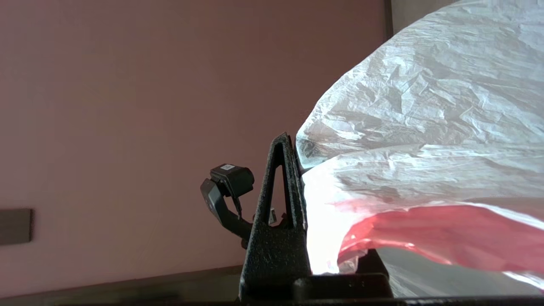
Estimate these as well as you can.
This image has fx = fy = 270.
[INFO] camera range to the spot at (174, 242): 899 millimeters
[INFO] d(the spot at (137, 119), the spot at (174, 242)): 418 millimeters
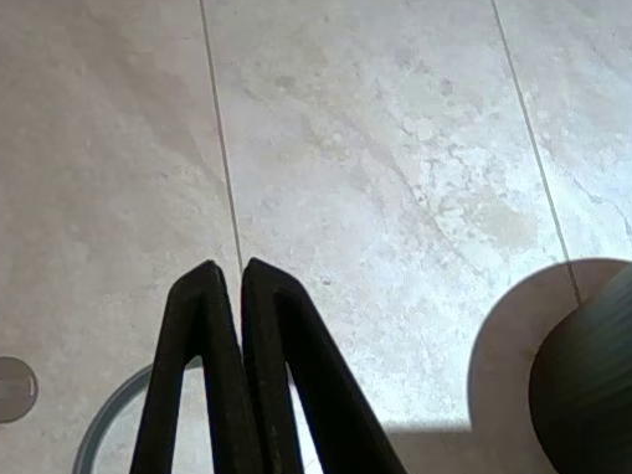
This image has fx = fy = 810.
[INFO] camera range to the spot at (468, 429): 734 millimeters
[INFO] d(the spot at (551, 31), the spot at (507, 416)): 421 millimeters
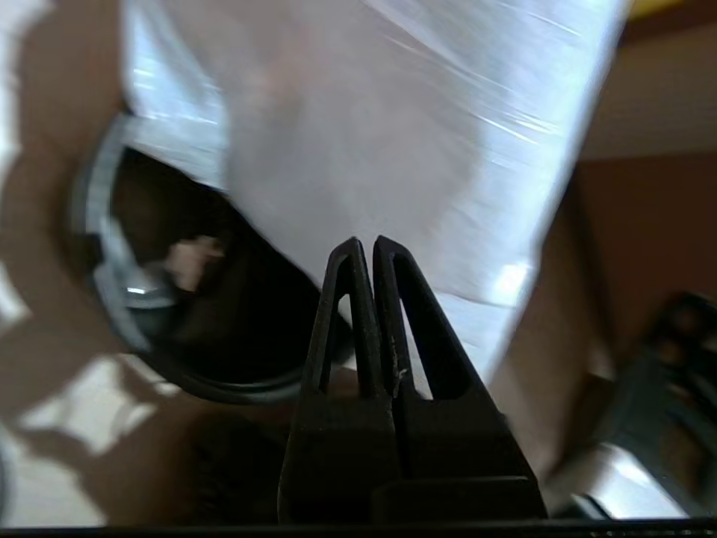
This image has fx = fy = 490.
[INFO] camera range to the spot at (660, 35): 640 millimeters
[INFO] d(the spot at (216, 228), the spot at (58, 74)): 226 millimeters
